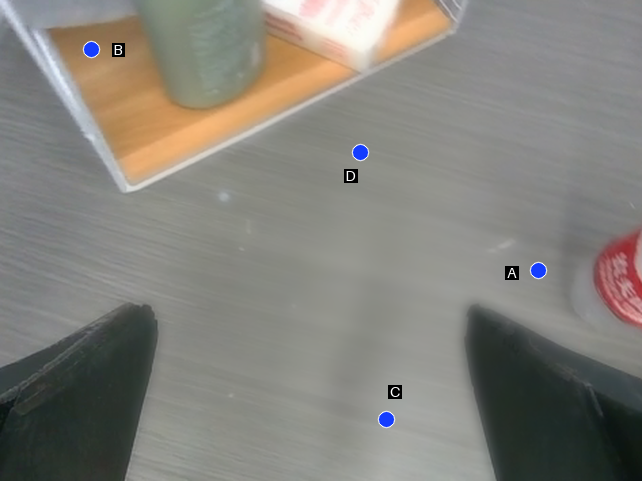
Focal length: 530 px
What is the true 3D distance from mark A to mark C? ~6.1 in
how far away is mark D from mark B ~8.8 in
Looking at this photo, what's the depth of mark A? ~15.2 in
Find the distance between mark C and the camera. ~13.5 in
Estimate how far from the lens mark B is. ~16.4 in
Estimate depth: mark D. ~16.2 in
